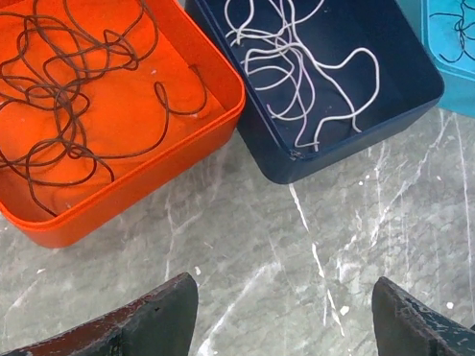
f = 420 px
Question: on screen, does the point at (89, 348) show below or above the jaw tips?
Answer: In the frame, the point at (89, 348) is below the jaw tips.

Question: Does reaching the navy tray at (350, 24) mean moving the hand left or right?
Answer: To line up with the navy tray at (350, 24), the gripper must shift right.

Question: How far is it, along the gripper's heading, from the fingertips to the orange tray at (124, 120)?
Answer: The approach-axis offset between the TCP and the orange tray at (124, 120) is 197 mm.

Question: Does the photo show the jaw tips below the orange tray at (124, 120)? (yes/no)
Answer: Yes.

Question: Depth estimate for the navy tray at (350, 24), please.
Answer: From the lens, the navy tray at (350, 24) is about 435 mm away.

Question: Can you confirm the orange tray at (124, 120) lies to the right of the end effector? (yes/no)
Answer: no

